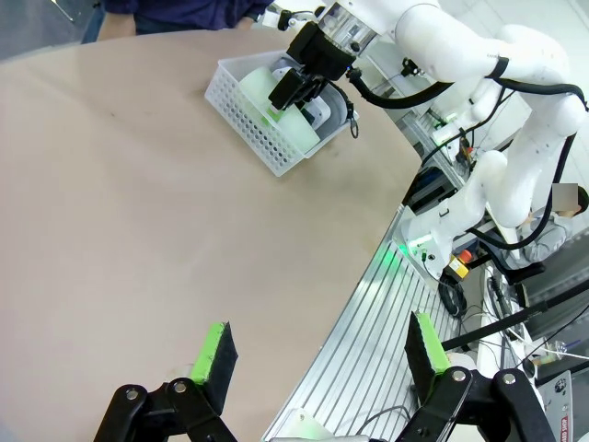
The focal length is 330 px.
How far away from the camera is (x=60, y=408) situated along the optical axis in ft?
0.708

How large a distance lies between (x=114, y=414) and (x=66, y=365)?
24.1 cm

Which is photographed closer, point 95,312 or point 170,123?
point 95,312

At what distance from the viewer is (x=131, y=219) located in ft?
1.154

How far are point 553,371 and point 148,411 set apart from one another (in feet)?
4.705

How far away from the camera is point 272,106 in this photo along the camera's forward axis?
482 millimetres

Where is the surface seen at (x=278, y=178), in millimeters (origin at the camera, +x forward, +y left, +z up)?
(550, 38, 100)

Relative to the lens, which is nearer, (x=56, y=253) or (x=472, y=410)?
(x=472, y=410)

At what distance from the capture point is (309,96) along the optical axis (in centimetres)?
49.9

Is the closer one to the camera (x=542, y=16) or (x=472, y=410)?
(x=472, y=410)

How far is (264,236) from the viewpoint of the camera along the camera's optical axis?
1.550ft

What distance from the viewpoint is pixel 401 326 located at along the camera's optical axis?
2.705ft

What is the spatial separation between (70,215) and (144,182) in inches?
4.26

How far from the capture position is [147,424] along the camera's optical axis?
0.277 ft

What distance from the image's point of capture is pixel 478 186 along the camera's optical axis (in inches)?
32.48

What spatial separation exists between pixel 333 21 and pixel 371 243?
1.337ft

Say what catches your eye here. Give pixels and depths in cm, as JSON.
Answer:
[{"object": "table", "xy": [111, 231], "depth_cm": 32.9}]

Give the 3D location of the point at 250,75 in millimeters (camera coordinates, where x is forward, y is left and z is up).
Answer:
(475, 79, 253)
